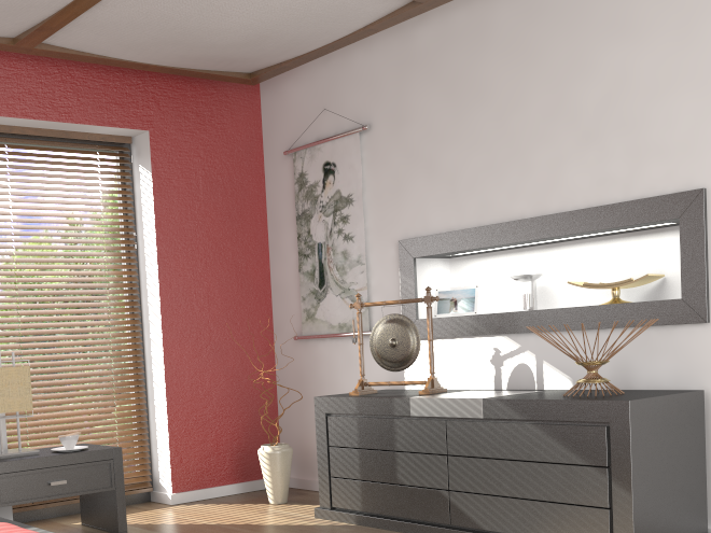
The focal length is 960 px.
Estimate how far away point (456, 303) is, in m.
4.78
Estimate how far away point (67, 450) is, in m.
4.61
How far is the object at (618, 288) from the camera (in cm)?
410.6
